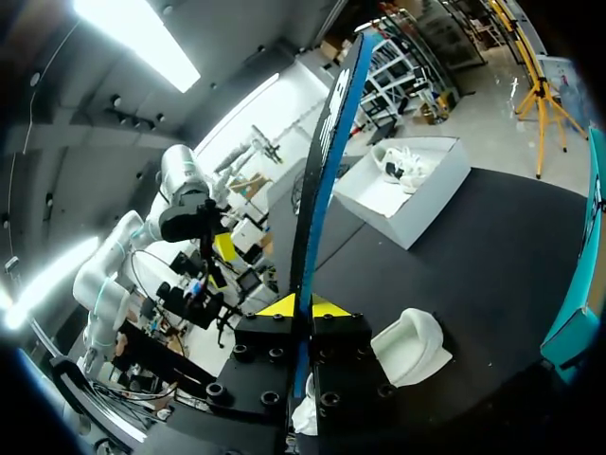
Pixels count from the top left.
pixel <134, 193> depth estimate (m): 3.61
pixel <474, 244> range from camera (m): 0.27
d_depth(pixel <222, 96>, pixel <405, 307>) (m): 3.37
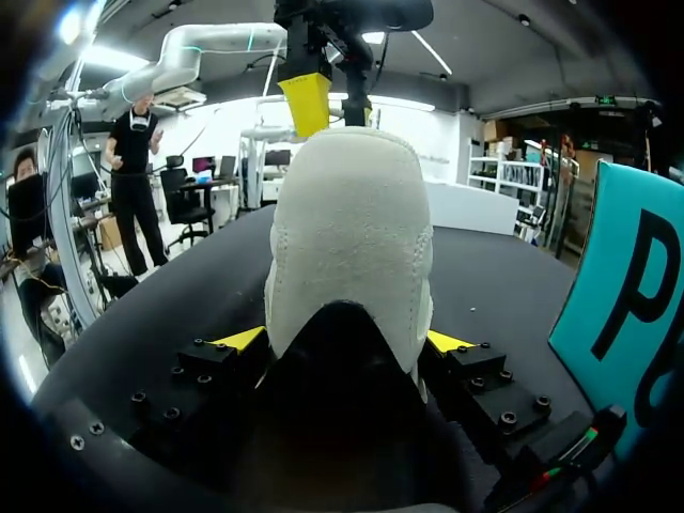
pixel <258, 281> depth estimate (m): 0.21
pixel <439, 221> range from camera (m): 0.48
d_depth(pixel <260, 119>, pixel <405, 354>) (m): 1.55
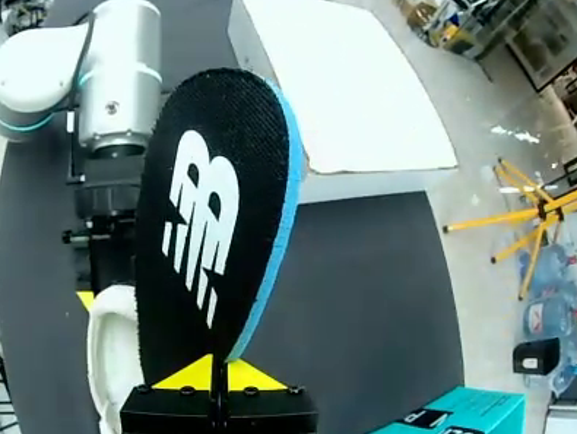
pixel <455, 335> depth estimate (m): 0.47
pixel <48, 395> range from camera (m): 0.25
d_depth(pixel <360, 168>, pixel <230, 322>) (m): 0.27
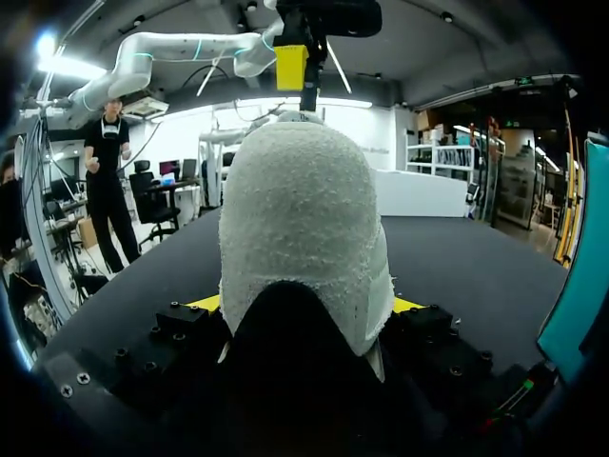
pixel <461, 175> depth estimate (m): 3.03
pixel <438, 171> range from camera (m): 3.50
d_depth(pixel <380, 93>, pixel <188, 319>) (m): 3.92
